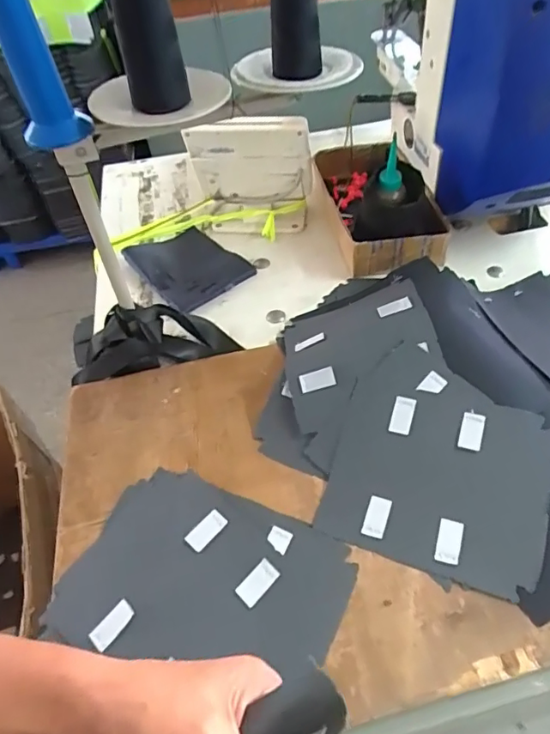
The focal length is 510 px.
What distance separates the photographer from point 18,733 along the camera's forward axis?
244 millimetres

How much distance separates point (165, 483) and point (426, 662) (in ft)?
0.962

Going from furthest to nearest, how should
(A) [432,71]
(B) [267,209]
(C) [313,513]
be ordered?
(B) [267,209] > (A) [432,71] > (C) [313,513]

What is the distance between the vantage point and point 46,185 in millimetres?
2172

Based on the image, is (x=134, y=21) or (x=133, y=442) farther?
(x=133, y=442)

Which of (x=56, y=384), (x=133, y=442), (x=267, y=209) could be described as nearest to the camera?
(x=133, y=442)

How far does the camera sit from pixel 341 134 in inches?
39.14

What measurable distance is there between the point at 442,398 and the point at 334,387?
0.366 feet

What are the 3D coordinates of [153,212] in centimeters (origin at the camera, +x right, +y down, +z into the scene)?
(-22.6, -28.9, 95.3)

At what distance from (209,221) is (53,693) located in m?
0.723

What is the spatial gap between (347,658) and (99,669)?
244mm

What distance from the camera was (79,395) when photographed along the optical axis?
0.637 m

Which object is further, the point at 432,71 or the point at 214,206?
the point at 214,206

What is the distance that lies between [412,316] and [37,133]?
406 mm

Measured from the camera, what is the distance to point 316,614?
44.3 centimetres

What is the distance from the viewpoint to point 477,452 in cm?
48.5

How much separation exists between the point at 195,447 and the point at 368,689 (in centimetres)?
28.1

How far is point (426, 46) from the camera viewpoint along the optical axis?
662 mm

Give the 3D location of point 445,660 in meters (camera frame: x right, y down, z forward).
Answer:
(0.139, 0.237, 0.416)

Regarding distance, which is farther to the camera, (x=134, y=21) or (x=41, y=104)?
(x=41, y=104)

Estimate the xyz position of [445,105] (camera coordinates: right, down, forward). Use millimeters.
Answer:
(225, -345, 648)

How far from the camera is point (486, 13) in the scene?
0.512 m

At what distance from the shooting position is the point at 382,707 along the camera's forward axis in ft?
1.319
